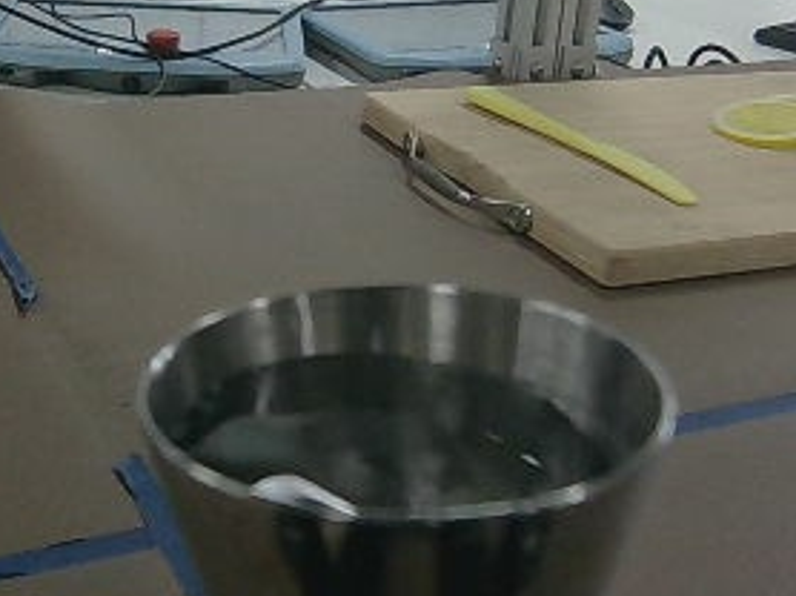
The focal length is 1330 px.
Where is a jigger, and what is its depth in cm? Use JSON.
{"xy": [408, 537], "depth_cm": 16.0}
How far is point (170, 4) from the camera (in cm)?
132.0
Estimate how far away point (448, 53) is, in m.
1.235
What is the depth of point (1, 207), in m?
0.601
